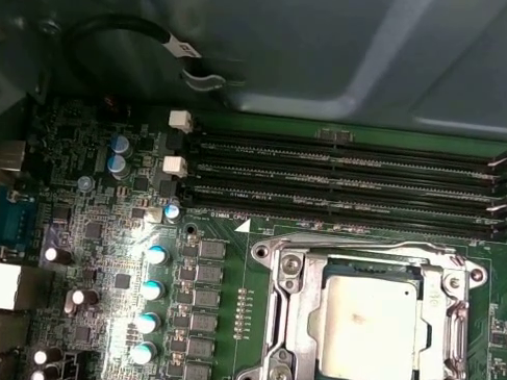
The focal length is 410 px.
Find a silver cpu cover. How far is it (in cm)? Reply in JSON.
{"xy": [368, 319], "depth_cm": 16.9}
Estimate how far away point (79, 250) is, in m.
0.182
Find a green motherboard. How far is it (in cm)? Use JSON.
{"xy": [101, 217], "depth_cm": 18.4}
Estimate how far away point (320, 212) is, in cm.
18.2
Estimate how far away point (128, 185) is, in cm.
18.6
